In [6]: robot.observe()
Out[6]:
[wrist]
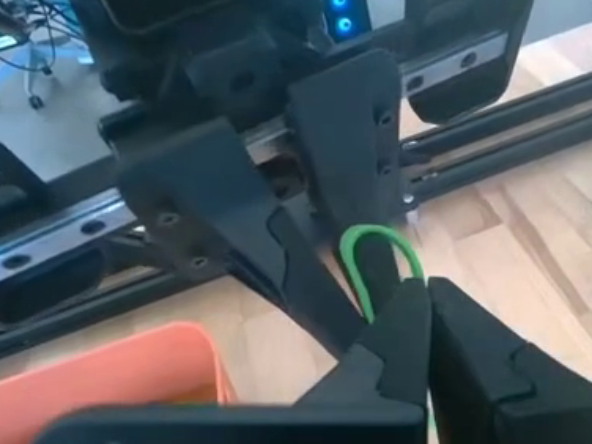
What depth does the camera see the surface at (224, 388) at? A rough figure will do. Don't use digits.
twelve inches

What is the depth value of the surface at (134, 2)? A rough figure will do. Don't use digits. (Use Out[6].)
five inches

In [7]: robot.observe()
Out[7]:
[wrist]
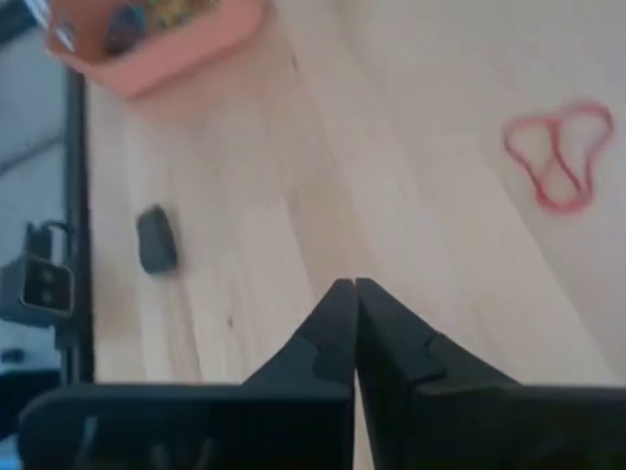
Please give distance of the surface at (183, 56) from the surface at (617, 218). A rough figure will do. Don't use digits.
fifteen inches

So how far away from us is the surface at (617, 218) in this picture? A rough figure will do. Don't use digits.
ten inches

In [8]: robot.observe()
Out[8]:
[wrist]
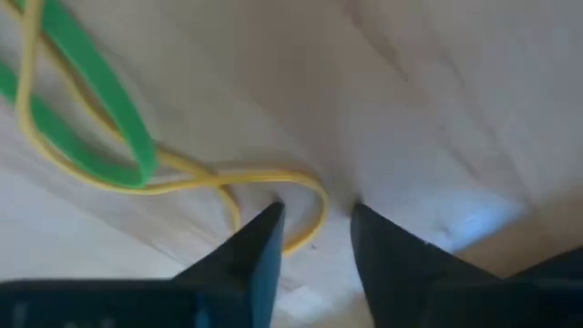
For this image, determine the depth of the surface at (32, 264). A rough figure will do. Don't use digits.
four inches

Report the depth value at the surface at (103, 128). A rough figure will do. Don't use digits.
three inches

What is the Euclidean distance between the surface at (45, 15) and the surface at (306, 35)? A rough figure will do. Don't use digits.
two inches

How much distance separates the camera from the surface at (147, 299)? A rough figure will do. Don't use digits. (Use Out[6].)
nineteen inches

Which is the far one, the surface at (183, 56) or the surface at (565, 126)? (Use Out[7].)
the surface at (183, 56)

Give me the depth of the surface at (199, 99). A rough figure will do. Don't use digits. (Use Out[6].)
five inches

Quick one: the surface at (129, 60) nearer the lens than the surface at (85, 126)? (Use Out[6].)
yep

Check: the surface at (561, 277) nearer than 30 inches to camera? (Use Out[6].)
yep

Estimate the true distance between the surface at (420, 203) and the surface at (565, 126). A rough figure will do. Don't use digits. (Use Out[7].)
four inches

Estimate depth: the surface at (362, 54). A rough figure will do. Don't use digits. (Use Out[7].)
fourteen inches

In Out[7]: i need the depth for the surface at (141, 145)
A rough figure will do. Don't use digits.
sixteen inches

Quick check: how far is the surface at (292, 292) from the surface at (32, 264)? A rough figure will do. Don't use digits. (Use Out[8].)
four inches

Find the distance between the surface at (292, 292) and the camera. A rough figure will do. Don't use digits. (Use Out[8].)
five inches

